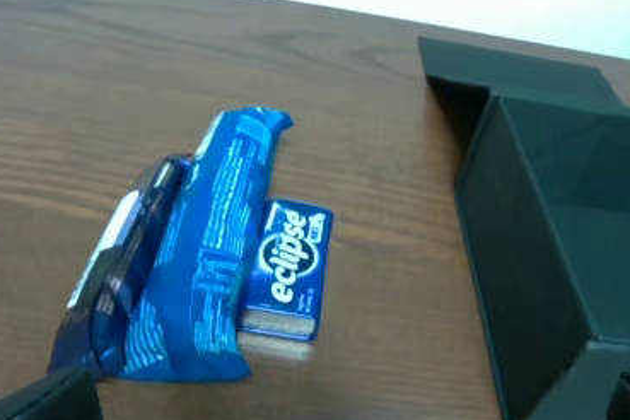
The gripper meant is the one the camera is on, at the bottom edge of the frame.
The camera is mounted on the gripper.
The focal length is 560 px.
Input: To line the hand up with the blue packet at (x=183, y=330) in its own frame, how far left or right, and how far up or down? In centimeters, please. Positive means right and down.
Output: -6.9, 7.9
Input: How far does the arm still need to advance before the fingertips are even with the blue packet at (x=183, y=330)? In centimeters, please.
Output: 11.5
